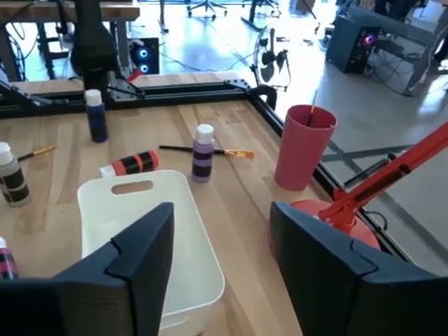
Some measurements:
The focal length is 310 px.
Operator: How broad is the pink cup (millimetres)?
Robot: 64 mm
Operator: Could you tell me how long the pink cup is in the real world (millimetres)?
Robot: 141 mm
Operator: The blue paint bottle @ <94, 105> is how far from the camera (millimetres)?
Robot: 551 mm
